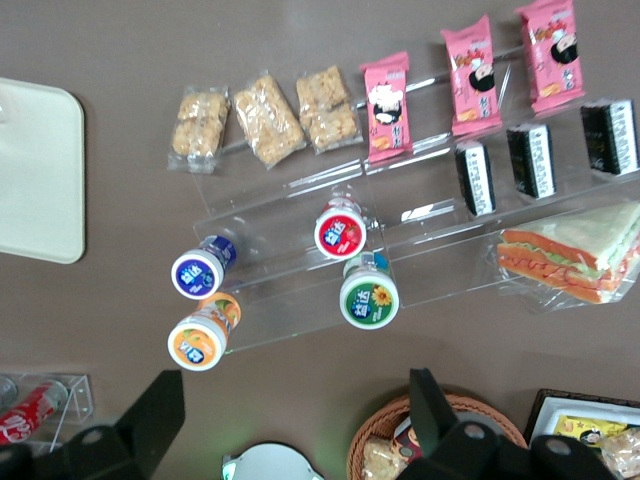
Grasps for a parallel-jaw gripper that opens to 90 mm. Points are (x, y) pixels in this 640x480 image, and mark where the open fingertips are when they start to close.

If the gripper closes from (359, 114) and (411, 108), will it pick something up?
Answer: Yes

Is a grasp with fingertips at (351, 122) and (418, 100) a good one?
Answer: Yes

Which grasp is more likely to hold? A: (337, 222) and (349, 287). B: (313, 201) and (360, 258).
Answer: B

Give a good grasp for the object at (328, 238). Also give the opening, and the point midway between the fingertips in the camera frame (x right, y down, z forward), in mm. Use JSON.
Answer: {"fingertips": [[308, 225], [374, 231]], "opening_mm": 75, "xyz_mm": [19, -14, 436]}

